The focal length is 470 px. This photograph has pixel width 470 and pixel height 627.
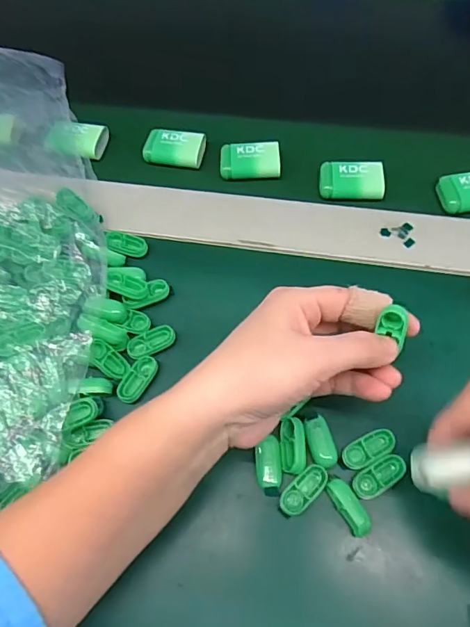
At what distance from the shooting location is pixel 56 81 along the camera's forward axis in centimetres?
41.8

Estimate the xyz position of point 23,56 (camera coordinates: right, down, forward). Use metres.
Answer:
(-0.183, -0.222, 0.408)

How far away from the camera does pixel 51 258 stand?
1.092ft

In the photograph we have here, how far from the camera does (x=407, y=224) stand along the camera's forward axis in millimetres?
371

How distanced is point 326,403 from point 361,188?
0.573ft

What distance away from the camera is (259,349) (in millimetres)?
230

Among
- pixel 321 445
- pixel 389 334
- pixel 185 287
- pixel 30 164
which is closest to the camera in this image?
pixel 389 334

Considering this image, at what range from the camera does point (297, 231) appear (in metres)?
0.370

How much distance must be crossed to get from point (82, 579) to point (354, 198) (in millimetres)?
320

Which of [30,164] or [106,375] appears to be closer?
[106,375]

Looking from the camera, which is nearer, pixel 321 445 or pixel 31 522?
pixel 31 522

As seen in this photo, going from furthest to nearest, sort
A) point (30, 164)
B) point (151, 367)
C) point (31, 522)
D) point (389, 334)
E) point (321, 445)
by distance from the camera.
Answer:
point (30, 164) → point (151, 367) → point (321, 445) → point (389, 334) → point (31, 522)

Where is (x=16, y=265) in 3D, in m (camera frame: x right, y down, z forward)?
(-0.156, -0.035, 0.338)

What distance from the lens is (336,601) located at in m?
0.309

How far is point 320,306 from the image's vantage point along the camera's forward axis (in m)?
0.259

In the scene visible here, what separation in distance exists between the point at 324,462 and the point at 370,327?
89 millimetres

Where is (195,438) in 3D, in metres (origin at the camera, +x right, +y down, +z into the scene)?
(-0.019, 0.060, 0.225)

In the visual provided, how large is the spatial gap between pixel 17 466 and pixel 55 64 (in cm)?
35.1

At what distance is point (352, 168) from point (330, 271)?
0.310 ft

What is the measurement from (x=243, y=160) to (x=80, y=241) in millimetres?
157

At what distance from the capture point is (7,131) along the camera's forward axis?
0.428m

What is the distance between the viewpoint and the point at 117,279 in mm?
342

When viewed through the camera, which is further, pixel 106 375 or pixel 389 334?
pixel 106 375
